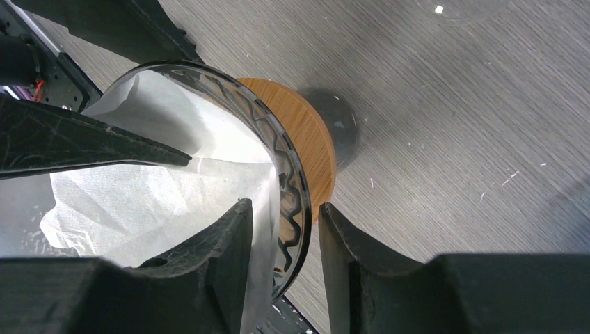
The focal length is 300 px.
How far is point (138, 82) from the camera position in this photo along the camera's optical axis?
11.0 centimetres

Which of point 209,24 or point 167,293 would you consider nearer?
point 167,293

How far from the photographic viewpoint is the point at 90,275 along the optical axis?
3.3 centimetres

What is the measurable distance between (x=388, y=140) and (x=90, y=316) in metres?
0.274

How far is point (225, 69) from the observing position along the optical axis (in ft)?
1.044

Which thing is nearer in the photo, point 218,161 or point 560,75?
point 218,161

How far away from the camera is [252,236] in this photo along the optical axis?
0.391ft

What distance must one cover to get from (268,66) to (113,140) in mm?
226

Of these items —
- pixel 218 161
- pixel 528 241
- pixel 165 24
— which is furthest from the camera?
pixel 528 241

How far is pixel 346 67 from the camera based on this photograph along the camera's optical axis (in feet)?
0.906

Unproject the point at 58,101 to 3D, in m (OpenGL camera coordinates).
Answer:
(-0.318, 0.094, -0.406)

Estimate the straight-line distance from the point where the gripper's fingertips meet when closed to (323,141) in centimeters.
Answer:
3.9

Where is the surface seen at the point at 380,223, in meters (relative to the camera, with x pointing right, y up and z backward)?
(0.090, -0.053, -0.302)

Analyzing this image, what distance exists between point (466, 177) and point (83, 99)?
1.497 ft

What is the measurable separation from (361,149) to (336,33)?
0.360ft

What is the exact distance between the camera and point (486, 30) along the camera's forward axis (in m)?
0.233

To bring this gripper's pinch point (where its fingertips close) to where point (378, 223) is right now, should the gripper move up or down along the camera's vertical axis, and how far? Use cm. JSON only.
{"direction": "down", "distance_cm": 3.5}

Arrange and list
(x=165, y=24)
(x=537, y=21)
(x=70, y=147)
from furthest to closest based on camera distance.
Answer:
(x=537, y=21)
(x=165, y=24)
(x=70, y=147)

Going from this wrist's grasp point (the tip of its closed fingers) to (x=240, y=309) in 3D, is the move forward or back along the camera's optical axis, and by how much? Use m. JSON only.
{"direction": "back", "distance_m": 0.043}

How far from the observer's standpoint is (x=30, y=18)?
399 millimetres

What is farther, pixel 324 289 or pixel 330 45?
pixel 324 289

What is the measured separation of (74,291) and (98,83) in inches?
17.30

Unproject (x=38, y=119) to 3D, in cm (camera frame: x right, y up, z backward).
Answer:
(-6.4, 1.3, -7.6)

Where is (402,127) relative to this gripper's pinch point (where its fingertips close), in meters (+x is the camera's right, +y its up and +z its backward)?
(0.104, 0.057, -0.123)

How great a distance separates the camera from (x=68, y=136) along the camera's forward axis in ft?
0.276

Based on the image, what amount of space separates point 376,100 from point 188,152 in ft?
0.636

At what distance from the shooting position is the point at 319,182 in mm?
162
